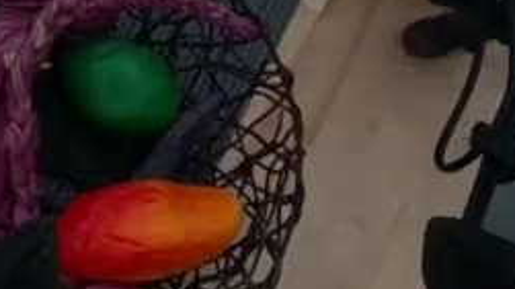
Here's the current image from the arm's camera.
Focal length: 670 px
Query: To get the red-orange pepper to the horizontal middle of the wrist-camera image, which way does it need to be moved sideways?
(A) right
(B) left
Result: (A)
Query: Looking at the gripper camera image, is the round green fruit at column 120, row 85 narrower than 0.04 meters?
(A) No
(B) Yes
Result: (A)
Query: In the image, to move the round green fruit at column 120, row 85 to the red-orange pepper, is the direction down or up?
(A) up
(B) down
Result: (B)
